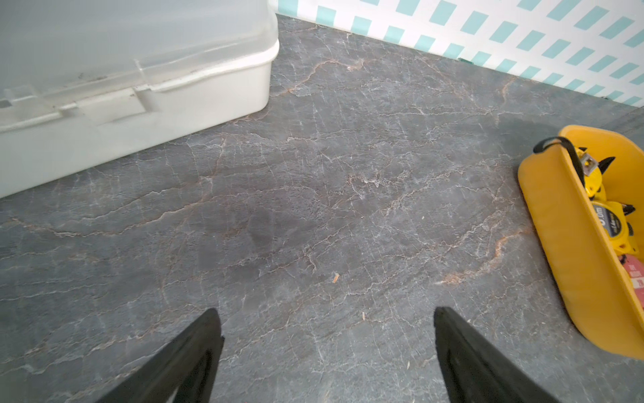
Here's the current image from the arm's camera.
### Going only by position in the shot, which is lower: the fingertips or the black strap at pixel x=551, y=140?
the fingertips

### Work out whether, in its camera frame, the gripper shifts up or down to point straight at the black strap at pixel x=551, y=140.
up

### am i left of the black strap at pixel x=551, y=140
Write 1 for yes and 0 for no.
1

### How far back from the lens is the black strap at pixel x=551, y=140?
about 26.8 cm

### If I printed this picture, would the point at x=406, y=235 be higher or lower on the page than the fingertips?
higher

